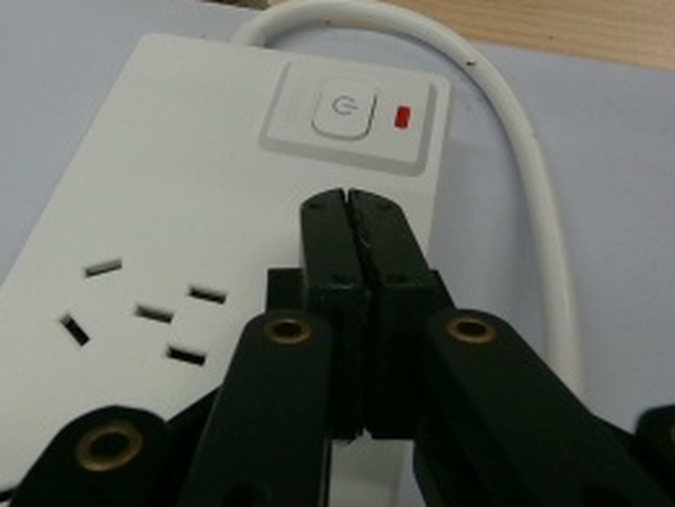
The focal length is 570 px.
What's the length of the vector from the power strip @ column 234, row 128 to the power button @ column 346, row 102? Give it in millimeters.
about 27 millimeters
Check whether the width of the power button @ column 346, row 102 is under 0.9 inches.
yes
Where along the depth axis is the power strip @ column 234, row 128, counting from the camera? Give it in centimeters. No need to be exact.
about 14 centimeters
